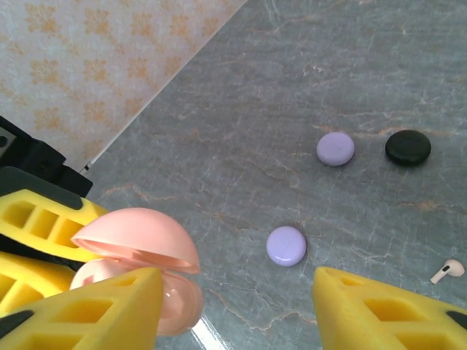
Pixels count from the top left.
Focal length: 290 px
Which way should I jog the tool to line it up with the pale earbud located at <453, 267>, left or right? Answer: Looks like right.
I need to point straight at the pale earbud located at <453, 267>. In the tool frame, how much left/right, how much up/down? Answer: Move 0.217 metres to the right and 0.138 metres down.
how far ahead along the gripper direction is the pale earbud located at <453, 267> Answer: Roughly 0.144 metres.
